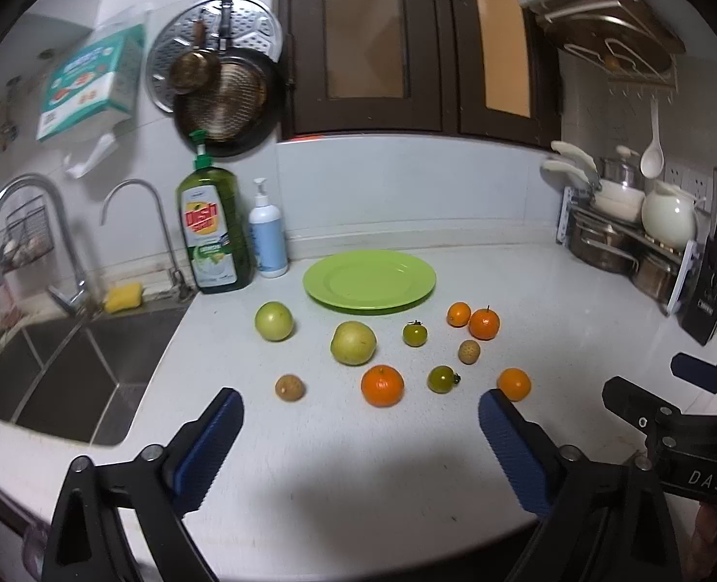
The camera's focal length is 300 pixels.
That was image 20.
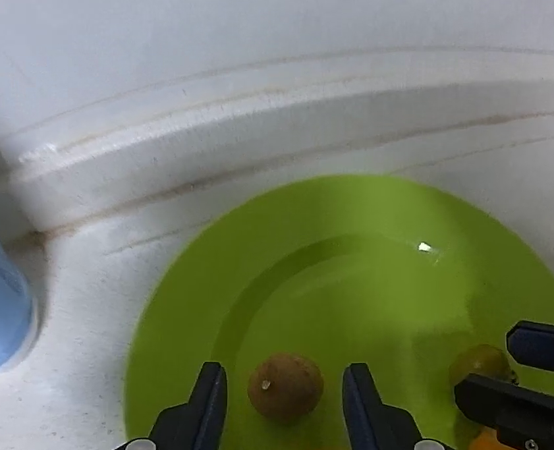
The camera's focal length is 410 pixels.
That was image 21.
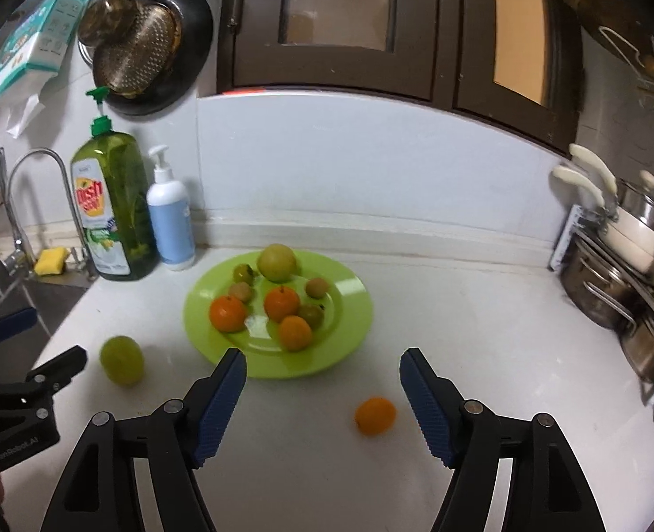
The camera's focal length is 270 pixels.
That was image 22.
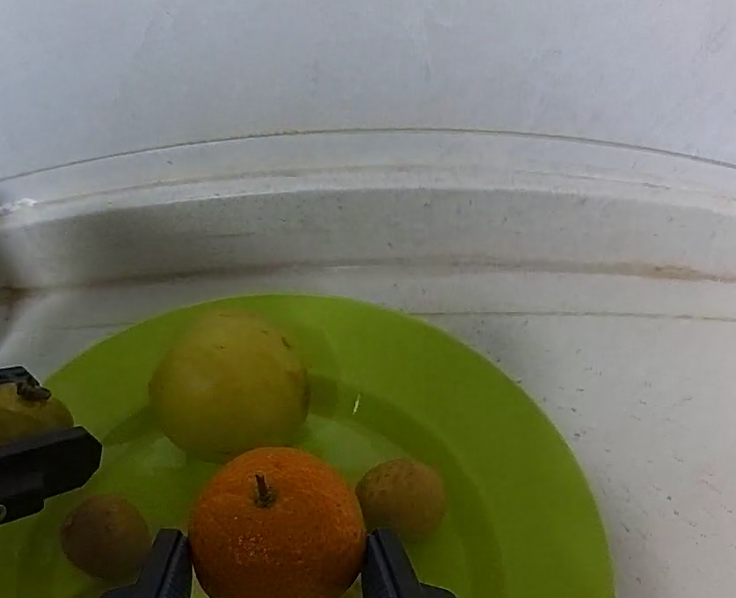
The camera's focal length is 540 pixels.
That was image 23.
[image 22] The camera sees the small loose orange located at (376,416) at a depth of 8in.
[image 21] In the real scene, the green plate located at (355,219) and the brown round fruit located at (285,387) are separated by 4in, point to point.
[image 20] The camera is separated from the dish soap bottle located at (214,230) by 18in.
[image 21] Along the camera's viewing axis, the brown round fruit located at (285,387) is 5in out.
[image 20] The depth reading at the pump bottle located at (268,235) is 20in.
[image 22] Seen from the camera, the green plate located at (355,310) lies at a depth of 12in.
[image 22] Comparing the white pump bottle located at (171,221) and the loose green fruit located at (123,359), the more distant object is the white pump bottle.
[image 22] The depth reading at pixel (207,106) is 13in.
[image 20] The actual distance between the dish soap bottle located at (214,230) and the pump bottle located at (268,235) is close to 4in.
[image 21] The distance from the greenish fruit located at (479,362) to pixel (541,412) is 2in.
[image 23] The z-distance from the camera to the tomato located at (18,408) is 5in.
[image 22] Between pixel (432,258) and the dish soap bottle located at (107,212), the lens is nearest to the dish soap bottle located at (107,212).
